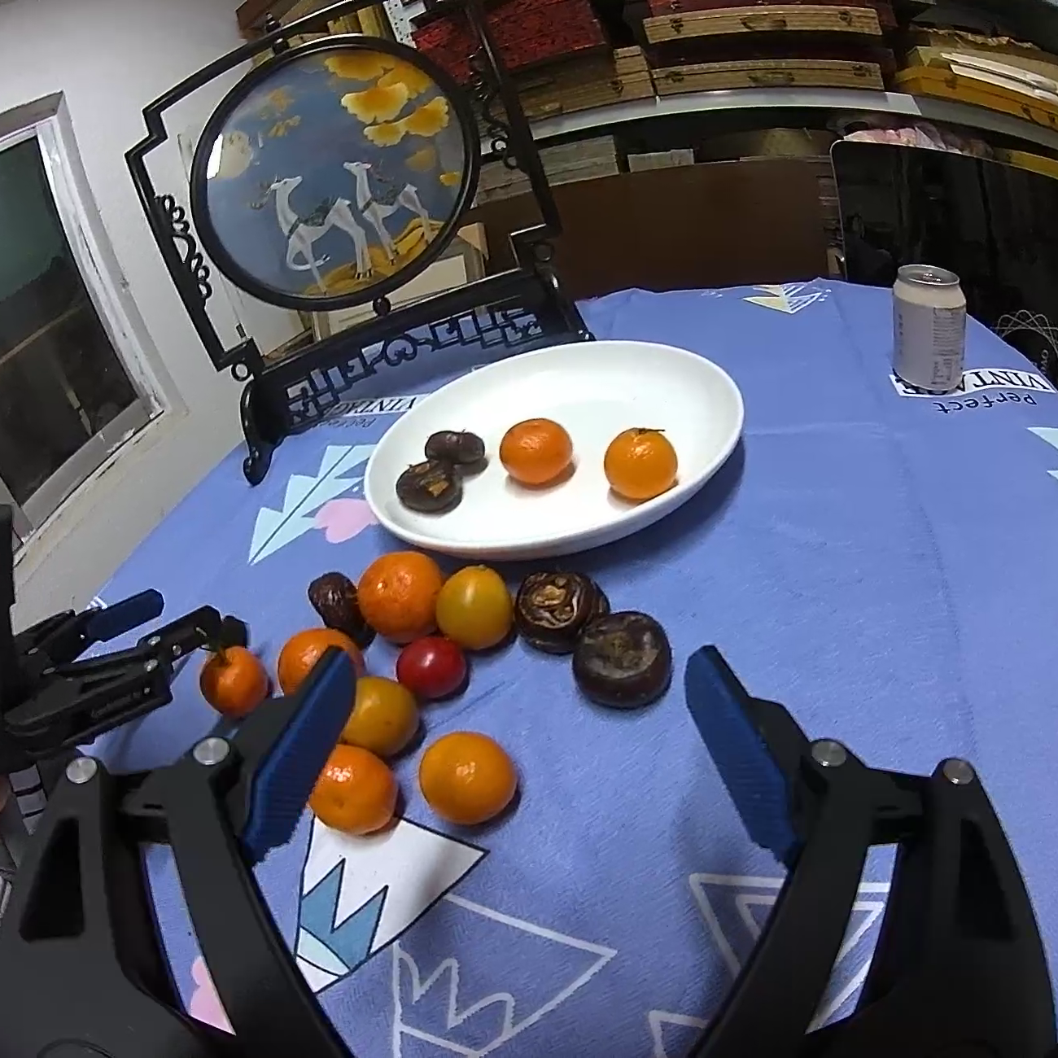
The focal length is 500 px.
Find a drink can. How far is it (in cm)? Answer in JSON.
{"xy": [932, 347], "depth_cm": 25.8}
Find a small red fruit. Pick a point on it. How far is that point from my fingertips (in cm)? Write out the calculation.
Where the fingertips would meet: at (522, 654), depth: about 12.9 cm
Small red fruit: at (430, 666), depth: about 21.0 cm
Forward = object depth - fingertip depth = 21.0 - 12.9 = 8.1 cm
Right of the fingertips: about -4.0 cm
Down from the fingertips: about 2.9 cm
Total distance = sqrt(forward^2 + right^2 + down^2) = sqrt(8.1^2 + (-4.0)^2 + 2.9^2) = 9.5 cm
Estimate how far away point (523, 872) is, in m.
0.148
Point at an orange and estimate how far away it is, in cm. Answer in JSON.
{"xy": [466, 773], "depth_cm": 15.8}
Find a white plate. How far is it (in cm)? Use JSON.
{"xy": [601, 391], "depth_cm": 39.2}
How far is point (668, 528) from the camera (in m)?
0.265
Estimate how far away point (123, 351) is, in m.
1.032
